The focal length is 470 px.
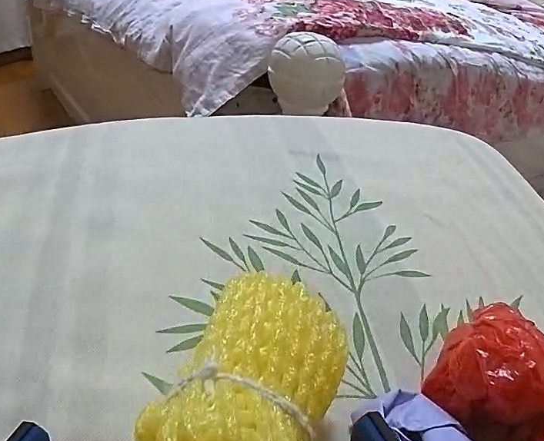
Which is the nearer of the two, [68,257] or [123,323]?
[123,323]

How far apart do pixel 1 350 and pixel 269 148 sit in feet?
0.672

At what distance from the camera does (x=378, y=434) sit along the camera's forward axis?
0.100 m

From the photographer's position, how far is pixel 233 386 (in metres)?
0.105

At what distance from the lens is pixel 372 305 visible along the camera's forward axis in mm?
202

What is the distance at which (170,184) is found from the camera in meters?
0.260

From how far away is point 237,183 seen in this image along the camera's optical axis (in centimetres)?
26.7

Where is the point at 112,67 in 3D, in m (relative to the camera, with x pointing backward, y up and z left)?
(-0.957, 0.347, 0.332)

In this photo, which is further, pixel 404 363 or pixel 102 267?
pixel 102 267

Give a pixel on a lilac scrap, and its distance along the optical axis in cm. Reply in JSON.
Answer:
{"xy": [447, 440], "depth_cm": 13.3}

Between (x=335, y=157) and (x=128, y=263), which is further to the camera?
(x=335, y=157)

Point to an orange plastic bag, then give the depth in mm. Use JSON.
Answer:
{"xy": [512, 390], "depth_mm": 128}

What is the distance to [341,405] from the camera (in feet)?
0.519

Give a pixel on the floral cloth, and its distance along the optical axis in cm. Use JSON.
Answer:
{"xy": [8, 263], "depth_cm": 19.5}

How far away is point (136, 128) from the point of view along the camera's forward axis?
0.313 metres

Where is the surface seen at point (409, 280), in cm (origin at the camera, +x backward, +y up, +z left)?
(-22.0, -2.7, -6.7)

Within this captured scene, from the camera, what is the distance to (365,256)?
229 millimetres

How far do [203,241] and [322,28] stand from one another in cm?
50.3

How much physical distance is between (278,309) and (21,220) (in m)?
0.165
